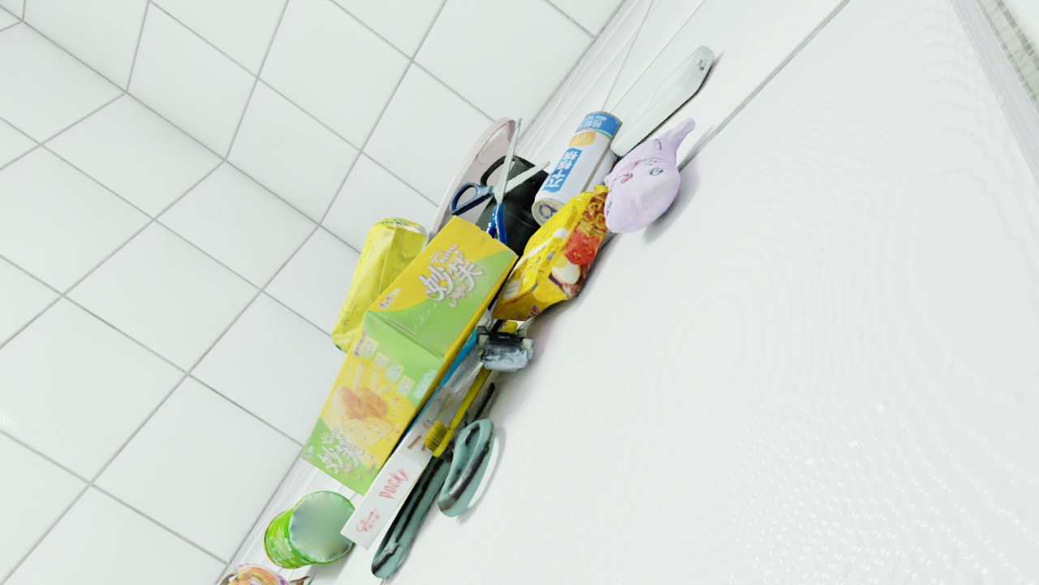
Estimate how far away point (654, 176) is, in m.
0.502
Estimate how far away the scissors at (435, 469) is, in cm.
55.8
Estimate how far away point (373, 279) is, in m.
0.837
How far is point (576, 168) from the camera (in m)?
0.736
